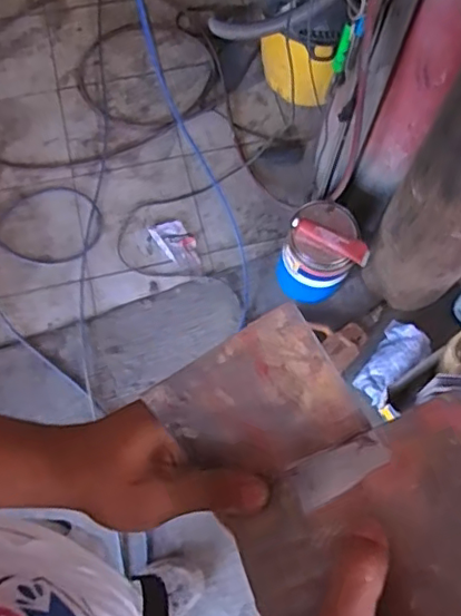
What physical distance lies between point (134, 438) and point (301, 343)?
0.11 m

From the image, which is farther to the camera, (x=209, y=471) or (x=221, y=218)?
(x=221, y=218)

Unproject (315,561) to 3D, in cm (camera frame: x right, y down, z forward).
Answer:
(4.1, 12.2, 31.2)

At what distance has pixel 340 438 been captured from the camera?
321mm

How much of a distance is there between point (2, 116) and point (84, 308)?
0.71 m

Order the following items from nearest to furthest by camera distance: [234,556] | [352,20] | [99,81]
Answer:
1. [352,20]
2. [234,556]
3. [99,81]

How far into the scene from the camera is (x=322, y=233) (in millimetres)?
1410

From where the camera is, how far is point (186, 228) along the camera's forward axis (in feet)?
5.43

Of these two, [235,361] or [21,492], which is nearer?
[235,361]

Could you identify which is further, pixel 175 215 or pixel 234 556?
pixel 175 215

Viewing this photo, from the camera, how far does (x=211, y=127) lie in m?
1.81

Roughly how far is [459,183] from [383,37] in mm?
283

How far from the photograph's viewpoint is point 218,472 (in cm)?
34.1

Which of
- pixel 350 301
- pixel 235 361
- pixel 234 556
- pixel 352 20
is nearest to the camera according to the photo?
pixel 235 361

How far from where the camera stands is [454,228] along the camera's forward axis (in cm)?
115.9

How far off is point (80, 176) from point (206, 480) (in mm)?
1523

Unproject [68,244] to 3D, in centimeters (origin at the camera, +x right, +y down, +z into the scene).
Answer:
(-42.5, -16.8, 164.1)

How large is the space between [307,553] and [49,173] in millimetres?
1603

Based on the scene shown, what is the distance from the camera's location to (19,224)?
1.66 metres

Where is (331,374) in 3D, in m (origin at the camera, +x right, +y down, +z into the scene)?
(0.048, 0.031, 0.299)

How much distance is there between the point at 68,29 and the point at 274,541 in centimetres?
200.0

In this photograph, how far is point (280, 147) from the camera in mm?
1761

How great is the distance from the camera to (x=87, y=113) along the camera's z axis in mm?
1795
